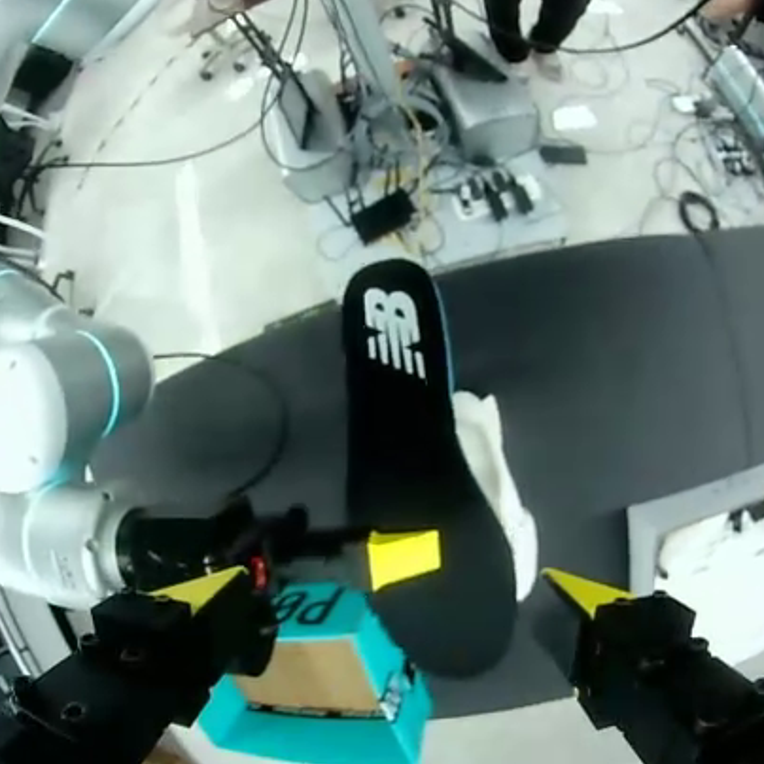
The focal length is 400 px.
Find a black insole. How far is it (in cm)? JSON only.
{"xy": [452, 615], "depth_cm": 21.0}
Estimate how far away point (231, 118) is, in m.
1.31
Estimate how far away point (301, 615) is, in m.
0.48
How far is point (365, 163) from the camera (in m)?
1.04
